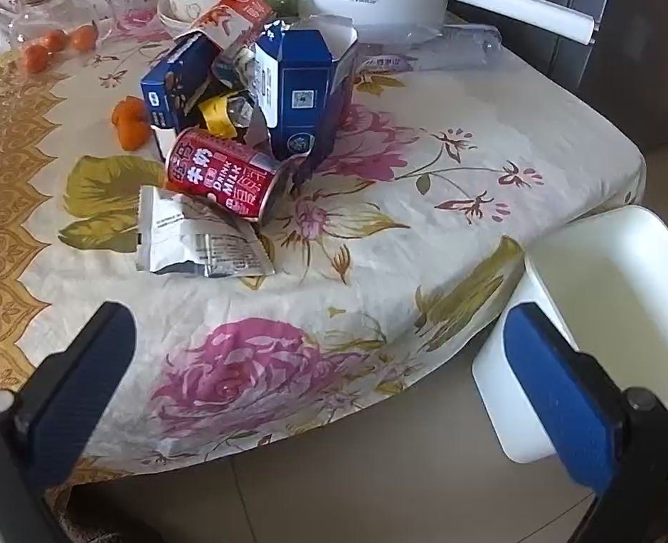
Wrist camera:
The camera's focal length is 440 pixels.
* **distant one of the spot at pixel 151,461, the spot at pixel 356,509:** the spot at pixel 356,509
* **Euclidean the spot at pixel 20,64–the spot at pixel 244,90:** 0.403 m
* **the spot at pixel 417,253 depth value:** 0.325 m
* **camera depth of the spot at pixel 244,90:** 0.381 m
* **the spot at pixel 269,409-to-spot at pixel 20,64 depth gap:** 0.138 m
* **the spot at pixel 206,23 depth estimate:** 0.355 m
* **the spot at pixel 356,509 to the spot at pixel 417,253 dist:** 0.357 m
